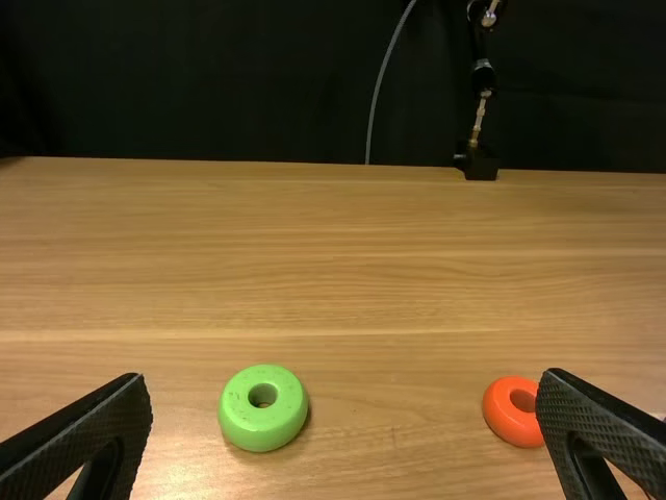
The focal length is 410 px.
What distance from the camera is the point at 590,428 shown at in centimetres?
6.3

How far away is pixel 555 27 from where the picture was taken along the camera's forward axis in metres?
0.62

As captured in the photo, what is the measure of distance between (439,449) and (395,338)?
92 mm

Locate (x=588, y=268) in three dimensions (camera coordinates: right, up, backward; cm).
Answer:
(25.7, -2.1, -41.2)

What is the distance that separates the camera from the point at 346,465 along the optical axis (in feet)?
0.74

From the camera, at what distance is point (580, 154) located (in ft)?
2.42

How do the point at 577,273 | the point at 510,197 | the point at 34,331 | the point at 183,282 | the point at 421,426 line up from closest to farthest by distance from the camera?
the point at 421,426, the point at 34,331, the point at 183,282, the point at 577,273, the point at 510,197

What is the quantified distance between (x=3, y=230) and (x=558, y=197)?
0.66m

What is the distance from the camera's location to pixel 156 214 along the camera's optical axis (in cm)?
44.8

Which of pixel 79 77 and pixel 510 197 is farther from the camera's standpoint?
pixel 79 77

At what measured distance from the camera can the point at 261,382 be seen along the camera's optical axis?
0.801 ft

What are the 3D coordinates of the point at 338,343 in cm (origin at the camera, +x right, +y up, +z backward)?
(0.2, -7.1, -30.3)

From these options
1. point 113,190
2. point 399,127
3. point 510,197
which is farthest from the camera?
point 399,127

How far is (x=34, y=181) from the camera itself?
0.49 meters

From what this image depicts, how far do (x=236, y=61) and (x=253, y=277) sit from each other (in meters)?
0.41

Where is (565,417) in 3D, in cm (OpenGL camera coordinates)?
(4.0, -2.9, -7.0)

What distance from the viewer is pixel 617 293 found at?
37.8cm

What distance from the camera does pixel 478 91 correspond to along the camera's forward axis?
0.58 metres

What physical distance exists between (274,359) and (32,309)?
19.5cm

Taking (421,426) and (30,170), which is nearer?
(421,426)

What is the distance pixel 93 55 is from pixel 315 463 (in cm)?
64.5

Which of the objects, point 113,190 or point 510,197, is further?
point 510,197

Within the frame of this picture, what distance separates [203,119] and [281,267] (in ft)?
1.29
